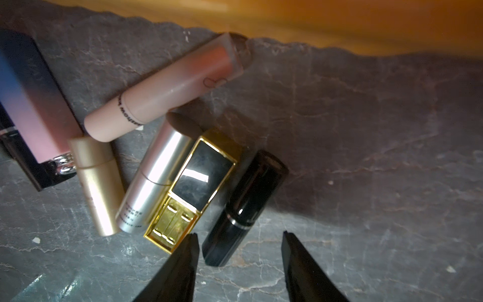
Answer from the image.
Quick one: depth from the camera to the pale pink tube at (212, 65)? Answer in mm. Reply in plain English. 79 mm from the camera.
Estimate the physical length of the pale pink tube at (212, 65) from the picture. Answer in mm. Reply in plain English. That's around 98 mm.
